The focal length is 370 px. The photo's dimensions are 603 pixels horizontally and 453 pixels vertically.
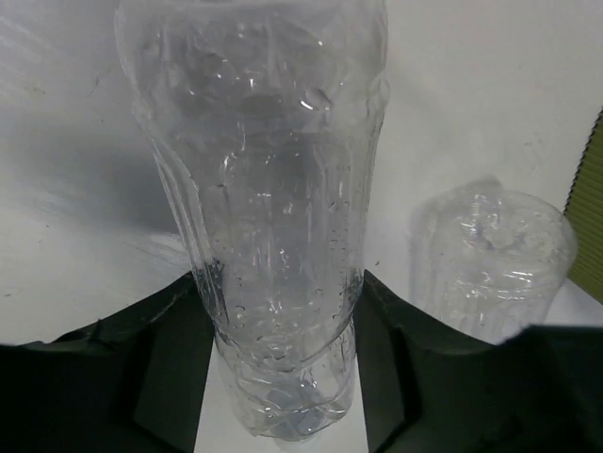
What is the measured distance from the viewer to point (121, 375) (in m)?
0.068

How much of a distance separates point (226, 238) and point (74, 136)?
0.059 meters

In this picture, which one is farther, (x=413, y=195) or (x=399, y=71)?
(x=413, y=195)

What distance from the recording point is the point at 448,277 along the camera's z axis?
0.242m

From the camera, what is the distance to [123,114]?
0.120 meters

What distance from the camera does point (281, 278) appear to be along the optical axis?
0.151 m

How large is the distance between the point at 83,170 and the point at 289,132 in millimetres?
73

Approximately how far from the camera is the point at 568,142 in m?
0.222

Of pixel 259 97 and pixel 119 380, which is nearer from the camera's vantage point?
pixel 119 380

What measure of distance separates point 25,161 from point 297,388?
14.3 centimetres

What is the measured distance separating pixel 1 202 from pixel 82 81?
4.9 cm

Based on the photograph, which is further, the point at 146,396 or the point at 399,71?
the point at 399,71

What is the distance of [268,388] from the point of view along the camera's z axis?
0.171 m

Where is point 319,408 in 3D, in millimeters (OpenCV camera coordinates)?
(9, 90, 186)

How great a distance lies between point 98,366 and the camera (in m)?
0.061

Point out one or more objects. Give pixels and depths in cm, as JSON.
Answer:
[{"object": "bottle", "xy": [265, 170], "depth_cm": 13.6}]

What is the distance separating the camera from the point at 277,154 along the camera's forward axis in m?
0.138

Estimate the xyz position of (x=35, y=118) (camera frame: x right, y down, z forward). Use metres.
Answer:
(-0.081, -0.034, 0.112)
